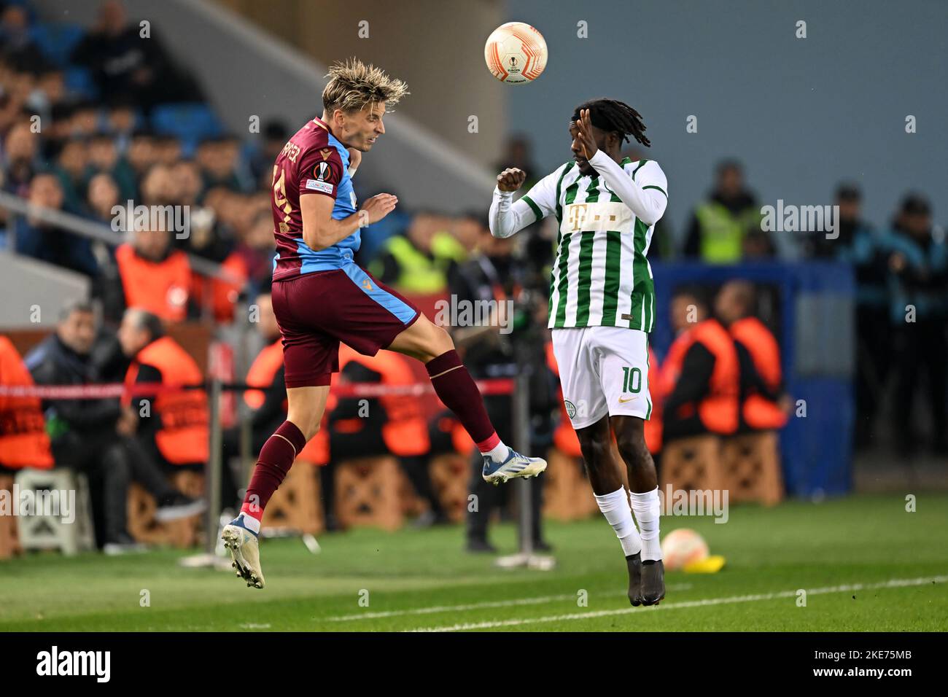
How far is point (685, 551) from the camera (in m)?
11.039
